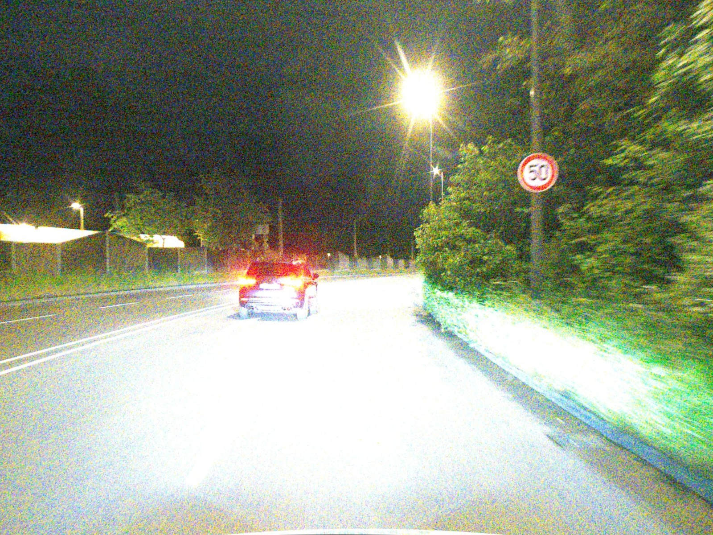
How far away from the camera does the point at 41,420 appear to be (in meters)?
6.75

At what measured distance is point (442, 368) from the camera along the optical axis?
10.8m

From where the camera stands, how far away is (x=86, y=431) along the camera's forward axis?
21.1 feet

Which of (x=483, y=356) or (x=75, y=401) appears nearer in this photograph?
(x=75, y=401)

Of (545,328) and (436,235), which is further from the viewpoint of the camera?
(436,235)

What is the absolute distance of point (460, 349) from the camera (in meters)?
13.5

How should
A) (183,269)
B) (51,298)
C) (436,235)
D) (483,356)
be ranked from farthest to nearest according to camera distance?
(183,269) > (51,298) > (436,235) > (483,356)

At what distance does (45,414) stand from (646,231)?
834 centimetres

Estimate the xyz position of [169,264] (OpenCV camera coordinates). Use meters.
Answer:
(-11.16, -0.16, 42.49)

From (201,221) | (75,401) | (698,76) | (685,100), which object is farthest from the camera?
(201,221)

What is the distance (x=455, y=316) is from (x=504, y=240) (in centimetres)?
209

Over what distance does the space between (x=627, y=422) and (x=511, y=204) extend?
11538 millimetres

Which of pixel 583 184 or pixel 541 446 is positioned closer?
pixel 541 446

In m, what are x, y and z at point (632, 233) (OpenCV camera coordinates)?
(3.90, -0.46, 10.31)

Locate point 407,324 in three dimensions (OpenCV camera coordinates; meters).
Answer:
(1.35, 1.43, 19.06)

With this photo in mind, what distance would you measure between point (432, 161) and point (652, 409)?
39.0 metres

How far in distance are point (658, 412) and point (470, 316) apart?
9082 mm

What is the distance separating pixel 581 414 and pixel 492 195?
8923mm

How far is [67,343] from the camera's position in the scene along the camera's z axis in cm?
1279

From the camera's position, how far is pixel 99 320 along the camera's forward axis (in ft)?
58.9

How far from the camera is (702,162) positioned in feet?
31.3

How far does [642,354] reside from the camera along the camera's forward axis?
229 inches

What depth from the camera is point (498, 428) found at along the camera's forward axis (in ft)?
22.8
